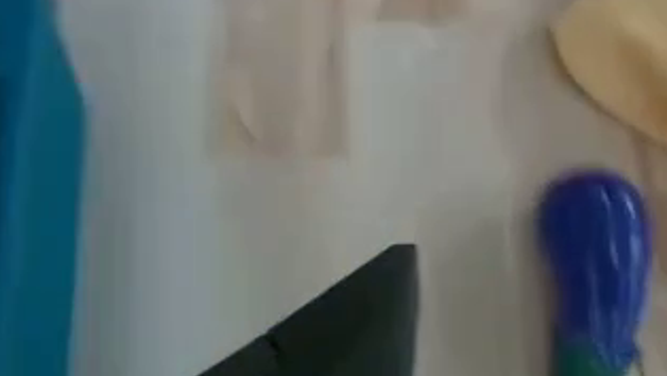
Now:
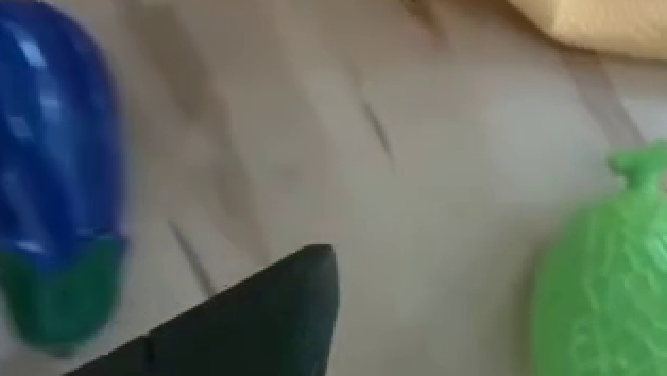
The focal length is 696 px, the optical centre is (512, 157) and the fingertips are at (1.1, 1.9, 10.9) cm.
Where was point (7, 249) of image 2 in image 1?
[577, 336]
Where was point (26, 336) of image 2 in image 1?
out of view
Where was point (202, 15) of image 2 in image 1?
out of view
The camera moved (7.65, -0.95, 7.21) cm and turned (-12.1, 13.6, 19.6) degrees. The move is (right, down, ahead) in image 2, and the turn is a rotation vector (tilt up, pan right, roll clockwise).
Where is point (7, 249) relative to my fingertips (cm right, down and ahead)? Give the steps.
Same point in image 1: (577, 336)
Lens distortion: small
Without the rotation = (577, 336) rotated by (12.1, -13.6, -19.6) degrees = (444, 184)
Parallax in x = 444 - 7 = 437 px
Pixels from centre = 444 - 512 = -68 px
Depth = (focal length * move right - pixels from centre * move ahead) / parallax = (696 * 7.65 - (-68) * 7.21) / 437 = (5324.4 - (-490.28)) / 437 = 5814.68 / 437 = 13.3 cm
Right of the camera: about -9.8 cm
Down from the camera: about 1.8 cm
From the fingertips = (right, down, depth) - fingertips = (-9.8, 1.8, 13.3) - (1.1, 1.9, 10.9) = (-10.9, -0.1, 2.4) cm
Would closing now pinch that exact spot? no
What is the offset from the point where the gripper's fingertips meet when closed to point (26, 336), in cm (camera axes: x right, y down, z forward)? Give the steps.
Same point in image 1: out of view, so can't triangulate
Estimated depth: about 13.6 cm
Right of the camera = (x - centre x) * depth / focal length = (26 - 512) * 13.6 / 696 = -9.5 cm
Down from the camera = (y - centre y) * depth / focal length = (336 - 157) * 13.6 / 696 = 3.5 cm
From the fingertips = (right, down, depth) - fingertips = (-9.5, 3.5, 13.6) - (1.1, 1.9, 10.9) = (-10.6, 1.6, 2.7) cm
Would closing now pinch that exact spot? no
